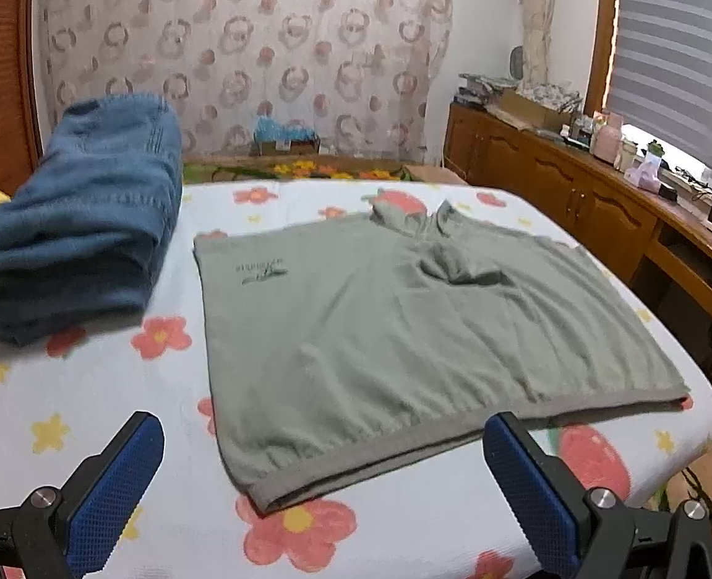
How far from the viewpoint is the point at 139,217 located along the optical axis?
241mm

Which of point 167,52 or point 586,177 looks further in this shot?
point 167,52

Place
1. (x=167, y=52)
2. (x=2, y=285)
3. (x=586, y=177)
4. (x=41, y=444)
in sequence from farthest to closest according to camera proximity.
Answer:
(x=167, y=52), (x=586, y=177), (x=2, y=285), (x=41, y=444)

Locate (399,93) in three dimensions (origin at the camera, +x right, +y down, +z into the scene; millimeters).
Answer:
(279, -1160, 2046)

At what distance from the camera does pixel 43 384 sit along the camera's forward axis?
0.187 meters

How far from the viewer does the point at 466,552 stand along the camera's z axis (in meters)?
0.151

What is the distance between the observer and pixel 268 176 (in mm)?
1270

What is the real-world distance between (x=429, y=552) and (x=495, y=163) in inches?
81.60

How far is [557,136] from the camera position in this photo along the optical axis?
161.2 cm

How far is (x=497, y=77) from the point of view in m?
2.035

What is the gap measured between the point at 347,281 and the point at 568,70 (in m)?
2.241

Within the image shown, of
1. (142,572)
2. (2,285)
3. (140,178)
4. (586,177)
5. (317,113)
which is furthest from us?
(317,113)

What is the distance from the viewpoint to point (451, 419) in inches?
8.27

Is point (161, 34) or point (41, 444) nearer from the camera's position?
point (41, 444)

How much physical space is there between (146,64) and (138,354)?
203.9cm

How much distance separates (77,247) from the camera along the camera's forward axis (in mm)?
202

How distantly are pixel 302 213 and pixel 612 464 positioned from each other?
1.279ft

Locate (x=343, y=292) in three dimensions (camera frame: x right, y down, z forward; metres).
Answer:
(-0.010, 0.002, 0.301)

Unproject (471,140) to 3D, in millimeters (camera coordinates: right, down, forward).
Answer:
(694, -878, 2075)

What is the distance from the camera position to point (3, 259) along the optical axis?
0.571 ft

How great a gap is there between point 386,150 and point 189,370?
2.218 meters

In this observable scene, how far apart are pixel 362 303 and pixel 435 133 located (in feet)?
7.453
